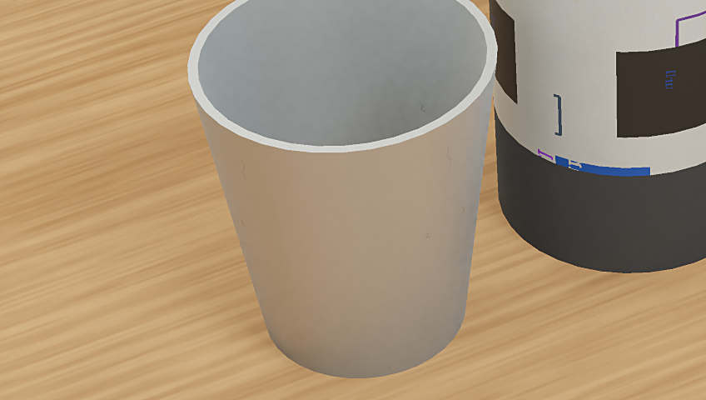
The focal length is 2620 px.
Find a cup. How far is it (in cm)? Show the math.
Location: (356, 212)
Edges: (222, 189), (479, 189)
Apparent span = 479 - 222 = 257 px
True span: about 7.7 cm
Depth = focal length * true span / apparent span = 2620 * 7.7 / 257 = 78.5 cm
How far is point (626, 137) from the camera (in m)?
0.806
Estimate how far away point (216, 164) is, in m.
0.780
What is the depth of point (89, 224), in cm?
88.0
